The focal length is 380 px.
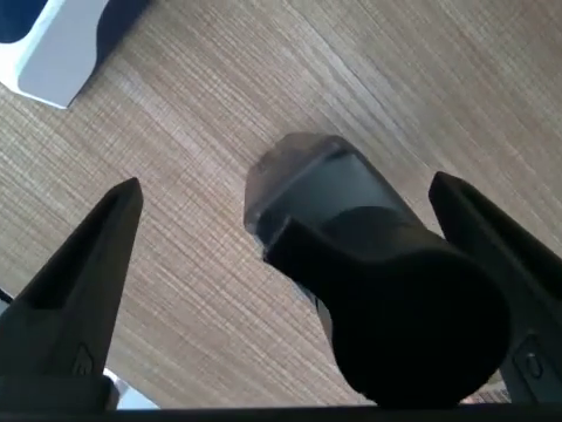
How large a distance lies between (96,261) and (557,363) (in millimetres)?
97

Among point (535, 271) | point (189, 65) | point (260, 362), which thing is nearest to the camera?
point (535, 271)

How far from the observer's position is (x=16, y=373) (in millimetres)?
61

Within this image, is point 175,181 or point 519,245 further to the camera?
point 175,181

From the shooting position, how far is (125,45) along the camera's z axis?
173 millimetres

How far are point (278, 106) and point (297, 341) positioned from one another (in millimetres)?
126

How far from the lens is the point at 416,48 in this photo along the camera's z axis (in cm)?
18.7

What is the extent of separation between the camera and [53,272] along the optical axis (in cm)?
8.0

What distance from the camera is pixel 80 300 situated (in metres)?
0.08

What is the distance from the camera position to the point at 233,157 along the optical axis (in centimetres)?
18.8

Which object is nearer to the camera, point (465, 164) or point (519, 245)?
point (519, 245)

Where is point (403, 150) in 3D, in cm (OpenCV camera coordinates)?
(6.1, -3.0, 19.5)

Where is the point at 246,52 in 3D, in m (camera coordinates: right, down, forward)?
(-0.016, -0.075, 0.179)

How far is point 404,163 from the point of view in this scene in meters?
0.20

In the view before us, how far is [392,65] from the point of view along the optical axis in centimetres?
18.7

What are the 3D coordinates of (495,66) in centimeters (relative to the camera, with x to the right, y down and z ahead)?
(10.4, -7.0, 19.2)

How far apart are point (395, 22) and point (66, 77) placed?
0.487 ft

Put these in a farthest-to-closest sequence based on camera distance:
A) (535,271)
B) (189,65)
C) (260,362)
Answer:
(260,362), (189,65), (535,271)

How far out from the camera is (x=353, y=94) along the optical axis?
0.616ft

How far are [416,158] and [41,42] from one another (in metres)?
0.17

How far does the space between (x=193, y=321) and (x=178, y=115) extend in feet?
0.36

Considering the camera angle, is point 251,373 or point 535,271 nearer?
point 535,271

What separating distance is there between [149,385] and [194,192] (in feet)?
0.37
